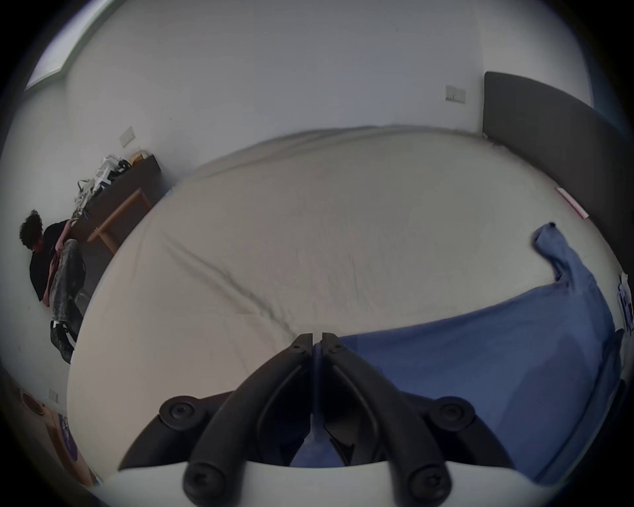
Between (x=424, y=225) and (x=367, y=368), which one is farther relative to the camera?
(x=424, y=225)

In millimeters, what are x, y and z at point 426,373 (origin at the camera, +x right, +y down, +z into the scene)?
(109, 119, 142)

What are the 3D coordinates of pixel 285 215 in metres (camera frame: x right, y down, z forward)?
(-0.063, -0.078, 0.367)

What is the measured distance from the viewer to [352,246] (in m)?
0.281

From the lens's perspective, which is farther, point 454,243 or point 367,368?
point 454,243

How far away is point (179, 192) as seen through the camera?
0.693m

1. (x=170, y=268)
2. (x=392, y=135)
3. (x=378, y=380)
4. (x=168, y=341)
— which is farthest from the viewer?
(x=392, y=135)

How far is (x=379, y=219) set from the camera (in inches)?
12.31

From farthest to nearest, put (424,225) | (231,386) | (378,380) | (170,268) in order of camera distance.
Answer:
(170,268) > (424,225) > (231,386) > (378,380)

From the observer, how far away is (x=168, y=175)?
982 millimetres

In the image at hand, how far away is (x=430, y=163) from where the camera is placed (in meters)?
0.458

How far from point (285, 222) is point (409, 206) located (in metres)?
0.242

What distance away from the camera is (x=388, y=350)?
16.3 cm

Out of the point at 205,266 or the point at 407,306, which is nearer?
the point at 407,306

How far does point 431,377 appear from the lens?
13.8cm

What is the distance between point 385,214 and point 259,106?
0.969m

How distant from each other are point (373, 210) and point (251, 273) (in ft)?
0.795

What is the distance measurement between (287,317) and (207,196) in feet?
1.747

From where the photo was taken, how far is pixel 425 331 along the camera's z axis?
16.8cm

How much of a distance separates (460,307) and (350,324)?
0.141 meters

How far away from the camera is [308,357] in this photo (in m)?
0.086

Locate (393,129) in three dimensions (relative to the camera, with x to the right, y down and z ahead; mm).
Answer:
(399, -653, 791)

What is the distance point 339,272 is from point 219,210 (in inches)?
14.73
